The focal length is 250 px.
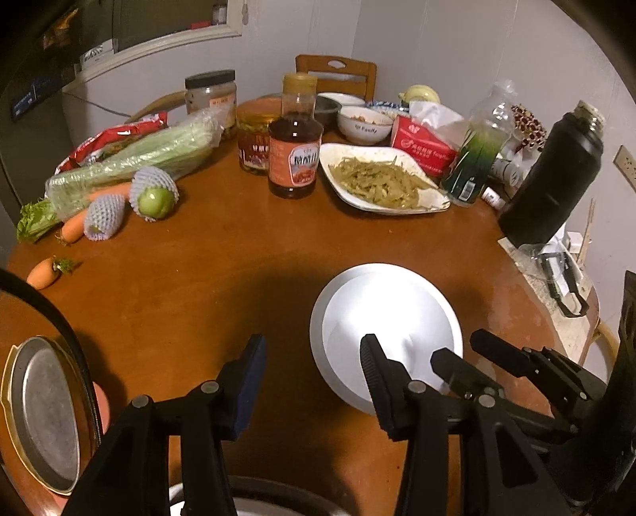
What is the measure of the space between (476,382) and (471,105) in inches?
35.55

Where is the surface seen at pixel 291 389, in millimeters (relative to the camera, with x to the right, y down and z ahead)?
(-19, 85, 171)

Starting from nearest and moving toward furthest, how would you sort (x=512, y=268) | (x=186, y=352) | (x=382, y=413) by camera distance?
(x=382, y=413), (x=186, y=352), (x=512, y=268)

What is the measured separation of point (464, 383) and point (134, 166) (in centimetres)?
39.1

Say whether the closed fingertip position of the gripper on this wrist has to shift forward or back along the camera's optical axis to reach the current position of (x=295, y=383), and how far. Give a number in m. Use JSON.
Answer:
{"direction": "forward", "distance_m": 0.043}

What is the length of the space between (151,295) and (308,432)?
0.187m

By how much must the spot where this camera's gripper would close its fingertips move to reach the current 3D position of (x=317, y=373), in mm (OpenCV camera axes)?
(2, 40, 50)

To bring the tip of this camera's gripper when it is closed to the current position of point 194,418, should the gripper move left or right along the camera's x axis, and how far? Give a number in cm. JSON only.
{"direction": "left", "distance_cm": 3.7}

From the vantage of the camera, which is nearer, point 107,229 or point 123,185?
point 107,229

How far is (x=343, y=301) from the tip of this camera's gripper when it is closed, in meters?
0.045

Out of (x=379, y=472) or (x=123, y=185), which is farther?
(x=123, y=185)

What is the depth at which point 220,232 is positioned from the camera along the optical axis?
9.87 inches

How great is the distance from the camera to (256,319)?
7.89 inches

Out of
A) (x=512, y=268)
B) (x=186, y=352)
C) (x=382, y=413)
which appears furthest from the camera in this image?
(x=512, y=268)

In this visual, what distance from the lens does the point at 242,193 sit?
293 mm

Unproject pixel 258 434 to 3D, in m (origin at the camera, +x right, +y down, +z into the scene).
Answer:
(-0.041, 0.114, 0.147)

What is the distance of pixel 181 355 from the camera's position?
0.563ft

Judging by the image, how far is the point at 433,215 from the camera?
0.314 m

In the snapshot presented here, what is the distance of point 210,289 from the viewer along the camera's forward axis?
21.0 cm

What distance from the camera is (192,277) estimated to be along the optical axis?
21.5cm

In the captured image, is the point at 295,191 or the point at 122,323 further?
the point at 295,191

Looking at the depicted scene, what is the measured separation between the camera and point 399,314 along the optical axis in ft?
0.602

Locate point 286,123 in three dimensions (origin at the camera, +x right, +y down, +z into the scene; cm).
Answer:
(-3.1, -16.4, 22.2)

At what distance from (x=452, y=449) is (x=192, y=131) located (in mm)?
460

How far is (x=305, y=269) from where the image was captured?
9.25 inches

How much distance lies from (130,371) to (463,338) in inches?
12.40
